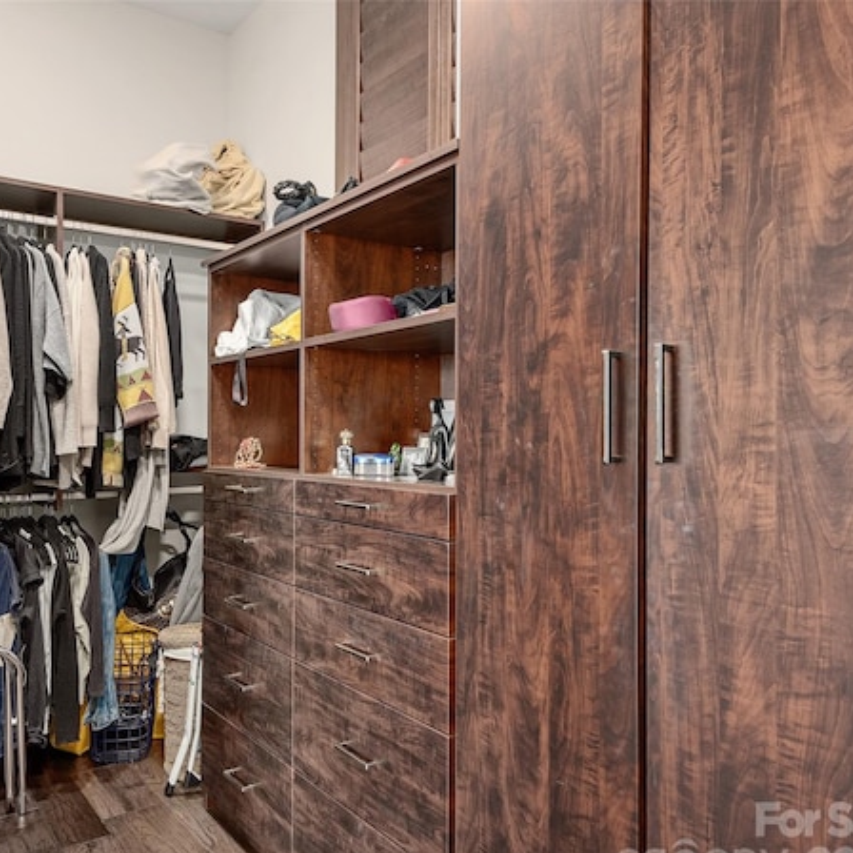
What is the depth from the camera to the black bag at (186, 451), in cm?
315.6
